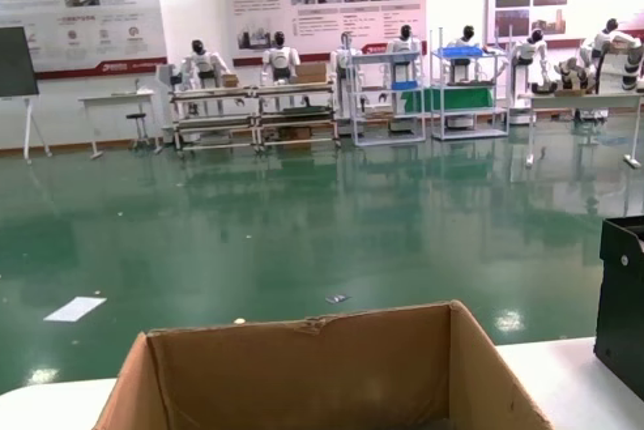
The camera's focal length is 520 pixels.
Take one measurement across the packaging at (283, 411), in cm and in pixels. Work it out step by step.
Real size ≈ 25.6 cm
Opposite edges: (108, 400), (552, 429)
Size in pixels = √((552 − 108)² + (429 − 400)²) = 445 px
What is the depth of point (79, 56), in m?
6.29
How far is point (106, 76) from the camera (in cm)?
640.3
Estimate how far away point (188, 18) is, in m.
6.35
